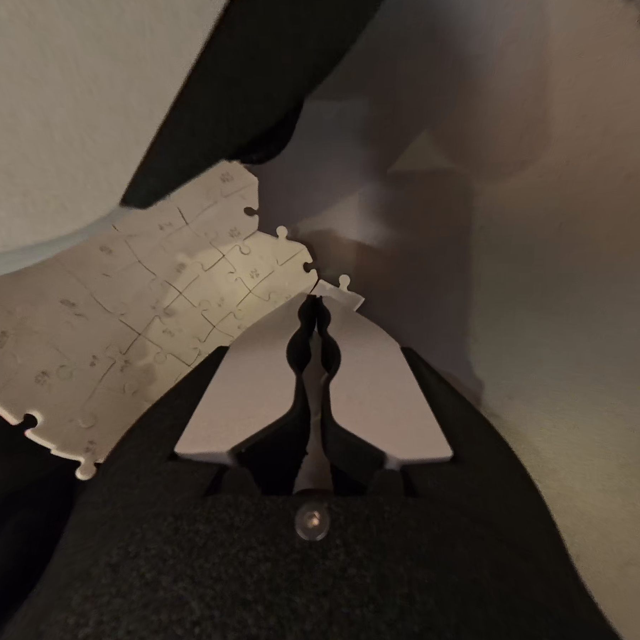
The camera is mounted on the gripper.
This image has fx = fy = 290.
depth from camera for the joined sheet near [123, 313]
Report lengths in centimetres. 12.1 centimeters
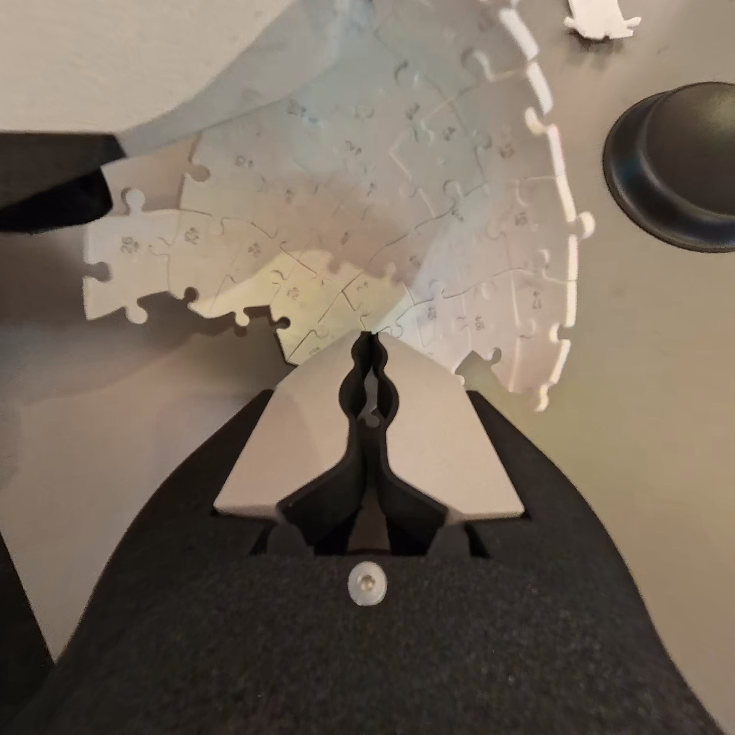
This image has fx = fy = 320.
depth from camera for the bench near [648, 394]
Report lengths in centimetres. 13.9 centimeters
